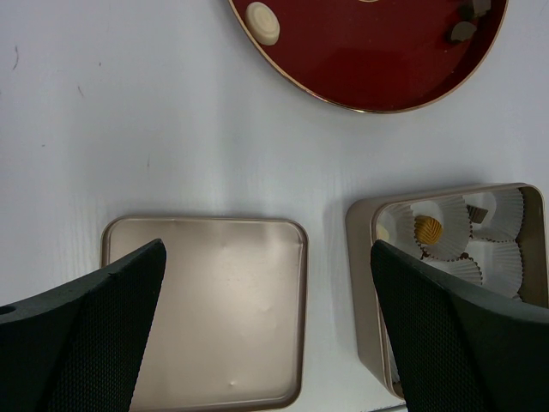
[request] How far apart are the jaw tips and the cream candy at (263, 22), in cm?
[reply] 23.7 cm
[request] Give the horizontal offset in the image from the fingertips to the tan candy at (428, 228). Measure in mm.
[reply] 161 mm to the right
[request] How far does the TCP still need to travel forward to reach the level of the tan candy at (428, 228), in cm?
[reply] 11.9 cm
